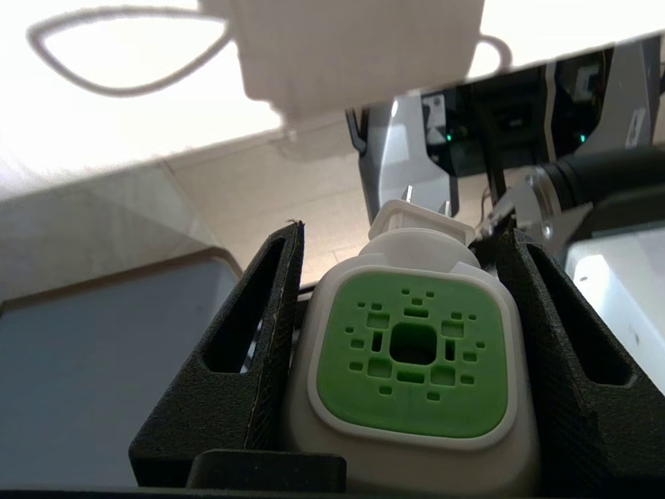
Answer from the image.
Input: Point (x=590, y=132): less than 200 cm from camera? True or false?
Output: true
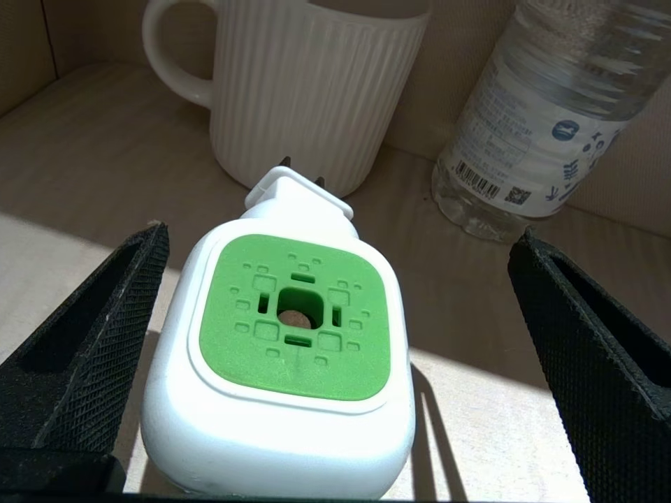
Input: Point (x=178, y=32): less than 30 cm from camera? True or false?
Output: true
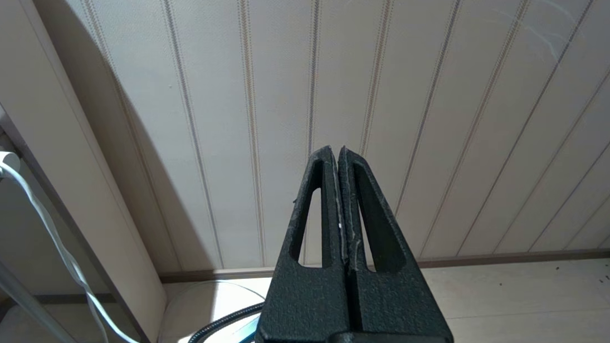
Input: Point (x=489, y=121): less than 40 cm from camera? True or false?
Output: false
